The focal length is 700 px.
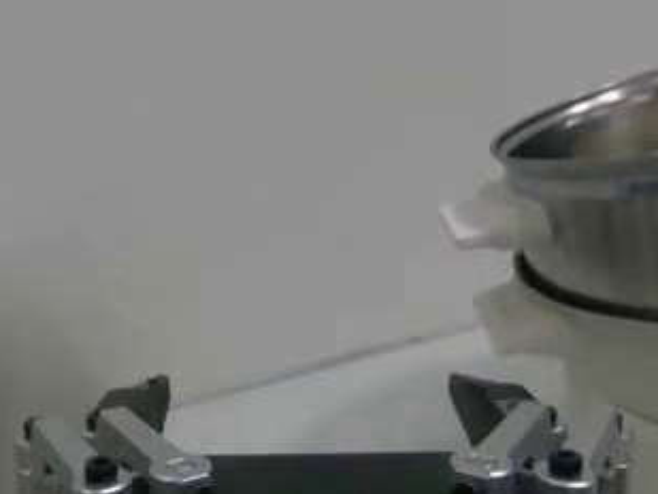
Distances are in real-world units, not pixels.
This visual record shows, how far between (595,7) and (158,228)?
472mm

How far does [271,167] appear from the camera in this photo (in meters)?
0.697

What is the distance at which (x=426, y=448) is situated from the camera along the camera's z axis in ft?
1.775

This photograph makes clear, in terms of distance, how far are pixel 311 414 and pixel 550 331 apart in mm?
331

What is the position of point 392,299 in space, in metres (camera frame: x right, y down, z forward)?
(0.064, 0.053, 0.731)

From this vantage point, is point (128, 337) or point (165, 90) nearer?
point (165, 90)

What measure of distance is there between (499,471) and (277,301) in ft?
1.899

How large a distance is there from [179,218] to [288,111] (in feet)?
0.508

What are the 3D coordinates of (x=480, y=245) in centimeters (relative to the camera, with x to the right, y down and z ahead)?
(7.4, -0.1, 35.7)

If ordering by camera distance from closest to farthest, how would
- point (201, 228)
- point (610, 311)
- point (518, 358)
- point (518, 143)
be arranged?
point (610, 311) < point (518, 143) < point (518, 358) < point (201, 228)

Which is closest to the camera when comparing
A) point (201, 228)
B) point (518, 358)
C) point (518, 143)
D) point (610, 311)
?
point (610, 311)

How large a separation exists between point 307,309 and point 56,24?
38.1cm

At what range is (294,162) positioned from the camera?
0.696 meters

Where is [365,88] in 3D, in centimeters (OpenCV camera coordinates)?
(3.4, -15.4, 67.9)

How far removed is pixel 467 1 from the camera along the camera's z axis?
0.659 meters

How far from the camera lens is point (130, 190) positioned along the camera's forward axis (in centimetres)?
70.0

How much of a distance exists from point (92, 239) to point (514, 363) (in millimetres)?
430

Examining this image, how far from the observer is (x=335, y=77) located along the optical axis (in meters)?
0.676

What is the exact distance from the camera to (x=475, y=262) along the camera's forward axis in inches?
28.41

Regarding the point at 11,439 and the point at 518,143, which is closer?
the point at 518,143

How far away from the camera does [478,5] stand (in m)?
0.660

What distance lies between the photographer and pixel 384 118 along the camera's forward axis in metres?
0.686

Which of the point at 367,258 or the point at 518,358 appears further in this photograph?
the point at 367,258
